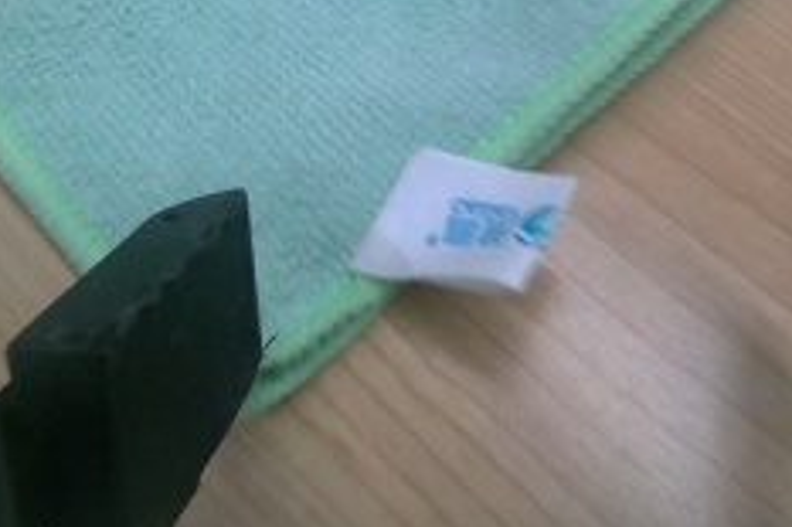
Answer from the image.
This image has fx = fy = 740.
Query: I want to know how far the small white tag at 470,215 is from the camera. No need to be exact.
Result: About 11 cm.
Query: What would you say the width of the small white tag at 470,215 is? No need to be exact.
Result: Something like 2 cm.
